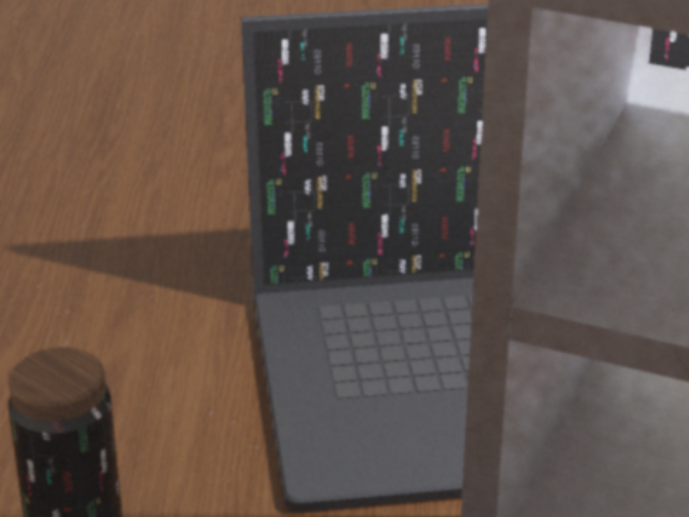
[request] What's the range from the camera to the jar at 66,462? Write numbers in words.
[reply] One hundred centimetres
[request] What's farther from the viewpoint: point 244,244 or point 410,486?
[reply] Point 244,244
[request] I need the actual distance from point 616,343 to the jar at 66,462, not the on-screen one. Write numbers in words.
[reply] Forty centimetres
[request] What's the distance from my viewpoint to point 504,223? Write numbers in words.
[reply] Seventy centimetres
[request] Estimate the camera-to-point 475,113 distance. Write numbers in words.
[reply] One hundred twenty-five centimetres
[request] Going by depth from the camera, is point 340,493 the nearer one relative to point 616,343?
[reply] No
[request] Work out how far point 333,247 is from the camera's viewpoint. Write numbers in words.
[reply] One hundred twenty-eight centimetres
